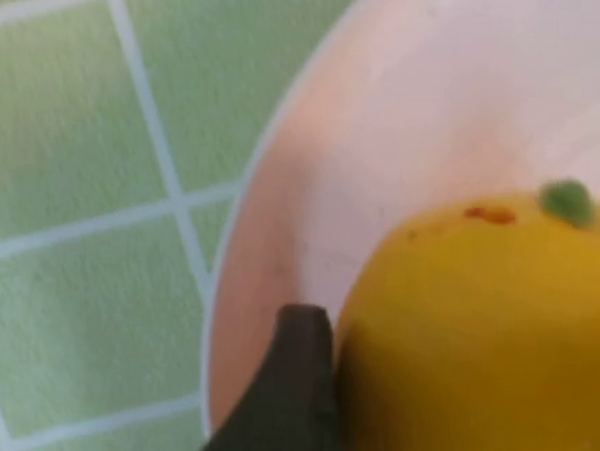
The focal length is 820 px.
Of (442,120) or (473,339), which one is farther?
(442,120)

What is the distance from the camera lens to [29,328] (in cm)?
16.2

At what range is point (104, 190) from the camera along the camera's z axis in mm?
155

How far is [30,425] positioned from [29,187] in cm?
5.0

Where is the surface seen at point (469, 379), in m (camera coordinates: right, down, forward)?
(0.019, 0.018, 0.097)

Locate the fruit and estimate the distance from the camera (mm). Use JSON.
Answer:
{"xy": [520, 364], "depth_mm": 96}

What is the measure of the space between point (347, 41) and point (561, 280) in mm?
62

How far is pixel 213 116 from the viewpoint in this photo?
5.98 inches

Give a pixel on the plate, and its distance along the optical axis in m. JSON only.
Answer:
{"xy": [495, 63], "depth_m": 0.149}

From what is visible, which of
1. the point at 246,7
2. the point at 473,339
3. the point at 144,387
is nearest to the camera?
the point at 473,339

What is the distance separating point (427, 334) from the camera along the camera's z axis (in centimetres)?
10.0

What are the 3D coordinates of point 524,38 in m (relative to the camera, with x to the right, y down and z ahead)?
(0.040, -0.033, 0.148)

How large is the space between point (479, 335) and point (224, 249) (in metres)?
0.06

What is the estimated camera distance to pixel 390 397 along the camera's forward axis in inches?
4.02

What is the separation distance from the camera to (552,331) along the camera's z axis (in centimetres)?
9.6

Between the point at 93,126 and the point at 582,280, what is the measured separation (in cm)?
9.2

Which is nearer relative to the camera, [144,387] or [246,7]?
[246,7]

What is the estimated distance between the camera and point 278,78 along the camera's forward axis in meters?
0.15

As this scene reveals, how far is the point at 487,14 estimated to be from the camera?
0.14m
